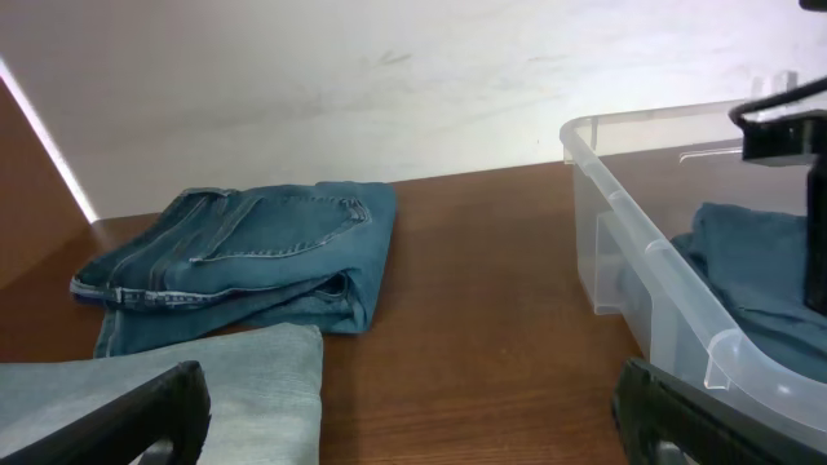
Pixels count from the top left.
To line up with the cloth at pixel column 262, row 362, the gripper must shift left.
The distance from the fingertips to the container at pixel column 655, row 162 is 13.1 in.
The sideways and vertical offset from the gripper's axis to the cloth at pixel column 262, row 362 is 4.0 in to the left and 5.1 in down.
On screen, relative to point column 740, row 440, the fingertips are higher.
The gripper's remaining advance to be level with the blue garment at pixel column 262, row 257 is 10.0 in.
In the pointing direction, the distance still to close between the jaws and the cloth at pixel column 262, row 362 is 5.7 in.
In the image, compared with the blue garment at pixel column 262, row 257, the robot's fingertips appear lower.
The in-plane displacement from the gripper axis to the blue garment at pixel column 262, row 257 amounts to 5.3 in to the left and 4.4 in down.
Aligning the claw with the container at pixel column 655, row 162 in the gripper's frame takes 7.8 in to the right and 1.0 in down.
